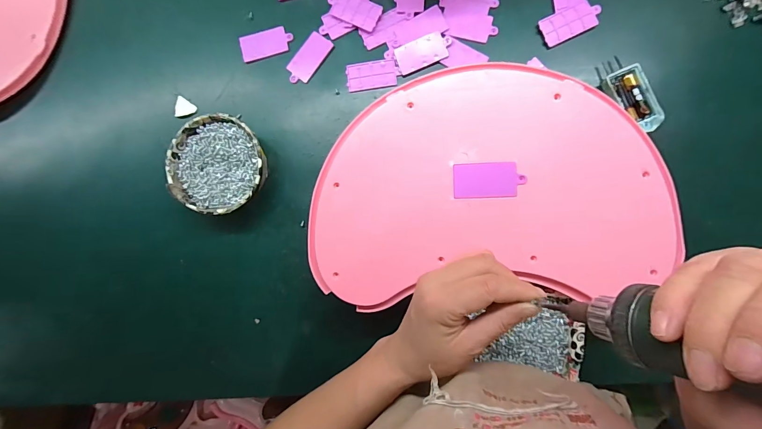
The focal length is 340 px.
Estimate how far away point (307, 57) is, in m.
0.424
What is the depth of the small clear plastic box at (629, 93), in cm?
38.1
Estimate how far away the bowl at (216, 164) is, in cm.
41.2
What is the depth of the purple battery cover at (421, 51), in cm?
40.9
